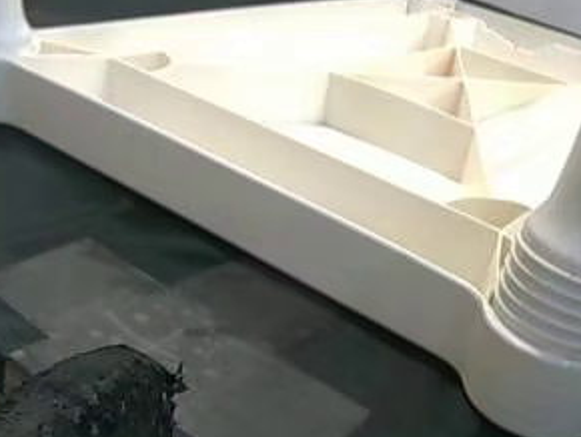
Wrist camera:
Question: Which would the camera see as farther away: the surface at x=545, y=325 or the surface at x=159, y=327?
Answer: the surface at x=159, y=327

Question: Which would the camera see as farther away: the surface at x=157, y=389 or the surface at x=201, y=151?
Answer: the surface at x=201, y=151

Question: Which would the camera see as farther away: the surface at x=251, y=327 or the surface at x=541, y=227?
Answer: the surface at x=251, y=327

